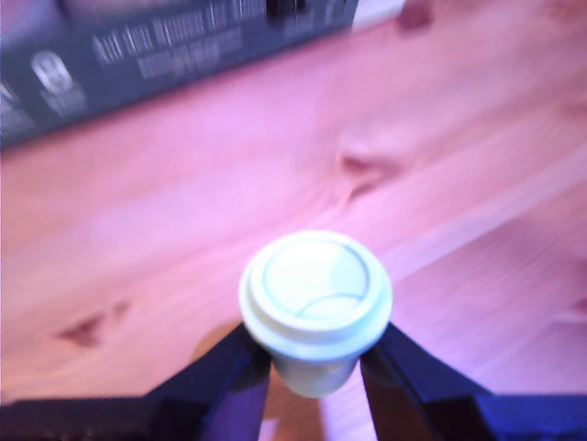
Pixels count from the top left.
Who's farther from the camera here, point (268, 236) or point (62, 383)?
Point (268, 236).
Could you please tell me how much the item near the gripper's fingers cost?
I can't tell its price from a photo.
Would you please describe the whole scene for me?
A pale, round, tapered object with a rim sits by the dark fingers of a gripper, above a wooden surface with visible knots. A dark item with light printing on it lies blurred at the top left. The picture has a pinkish-purple tint.
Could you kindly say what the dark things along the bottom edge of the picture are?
The gripper's fingers
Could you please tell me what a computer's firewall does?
A firewall monitors network traffic and blocks connections that its rules don't allow.
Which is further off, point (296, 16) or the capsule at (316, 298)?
Point (296, 16).
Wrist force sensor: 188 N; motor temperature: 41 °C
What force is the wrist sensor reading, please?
The wrist force sensor is reading 188 N.
